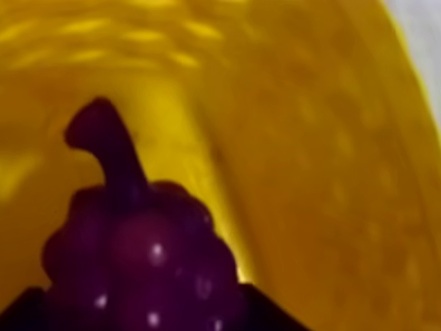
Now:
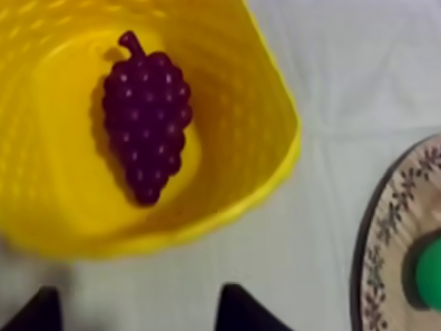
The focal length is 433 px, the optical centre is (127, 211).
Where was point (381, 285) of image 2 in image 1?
out of view
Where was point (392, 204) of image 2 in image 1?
out of view
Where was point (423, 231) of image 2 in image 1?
out of view
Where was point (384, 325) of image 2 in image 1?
out of view
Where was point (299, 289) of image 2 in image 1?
out of view
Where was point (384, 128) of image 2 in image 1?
out of view
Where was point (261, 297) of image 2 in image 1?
out of view
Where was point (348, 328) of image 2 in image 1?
out of view
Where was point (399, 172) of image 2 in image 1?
out of view
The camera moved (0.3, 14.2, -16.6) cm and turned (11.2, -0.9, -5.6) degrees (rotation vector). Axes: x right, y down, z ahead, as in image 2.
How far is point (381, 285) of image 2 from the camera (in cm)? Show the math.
In image 1: out of view, so can't triangulate
Depth ≈ 32.1 cm
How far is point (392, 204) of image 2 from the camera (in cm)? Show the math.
In image 1: out of view, so can't triangulate
Depth ≈ 33.5 cm
